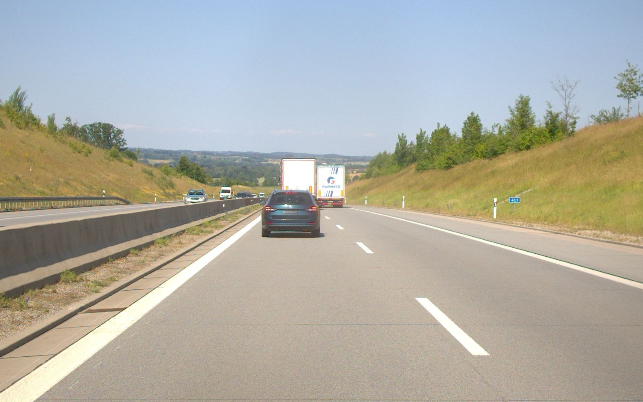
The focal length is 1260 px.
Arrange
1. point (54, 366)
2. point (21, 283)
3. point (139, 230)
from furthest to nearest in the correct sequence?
point (139, 230), point (21, 283), point (54, 366)

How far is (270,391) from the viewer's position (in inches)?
369

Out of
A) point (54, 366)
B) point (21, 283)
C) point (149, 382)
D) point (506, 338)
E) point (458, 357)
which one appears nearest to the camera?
point (149, 382)

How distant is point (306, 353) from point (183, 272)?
11.1 m

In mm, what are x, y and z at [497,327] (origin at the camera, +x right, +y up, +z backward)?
(1929, -1381, -13856)

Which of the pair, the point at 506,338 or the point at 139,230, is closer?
the point at 506,338

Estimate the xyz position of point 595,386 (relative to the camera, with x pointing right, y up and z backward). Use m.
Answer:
(2.11, -1.42, -9.72)

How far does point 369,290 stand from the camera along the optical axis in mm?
18763

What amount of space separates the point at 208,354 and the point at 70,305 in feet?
15.8

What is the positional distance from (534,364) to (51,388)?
13.5 feet

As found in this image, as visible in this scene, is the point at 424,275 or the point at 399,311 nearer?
the point at 399,311

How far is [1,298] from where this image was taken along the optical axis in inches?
579

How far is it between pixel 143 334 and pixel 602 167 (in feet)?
181

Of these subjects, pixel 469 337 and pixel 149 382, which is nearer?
pixel 149 382

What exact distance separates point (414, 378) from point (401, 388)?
22.3 inches

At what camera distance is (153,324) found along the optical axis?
1390 centimetres

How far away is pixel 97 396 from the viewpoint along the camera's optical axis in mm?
9169

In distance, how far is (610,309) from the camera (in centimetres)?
1589

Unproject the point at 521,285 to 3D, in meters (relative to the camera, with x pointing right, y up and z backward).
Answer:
(3.13, -1.31, -19.72)

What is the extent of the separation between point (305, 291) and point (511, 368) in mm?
7958

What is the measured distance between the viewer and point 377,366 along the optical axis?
10.9 m

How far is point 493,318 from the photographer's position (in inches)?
585

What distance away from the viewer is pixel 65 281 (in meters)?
18.5
